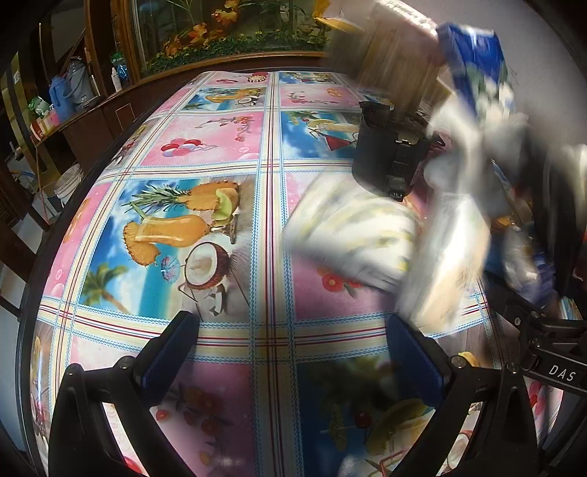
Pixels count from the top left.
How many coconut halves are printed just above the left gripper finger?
One
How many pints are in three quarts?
Six pints
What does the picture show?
A table with a colorful fruit-and-beach patterned tablecloth, with black gripper fingers in front and some blurred items on the right.
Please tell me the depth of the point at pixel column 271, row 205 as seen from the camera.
16.2 cm
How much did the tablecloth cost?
The photo can't tell me what the tablecloth cost.
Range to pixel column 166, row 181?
17.6 cm
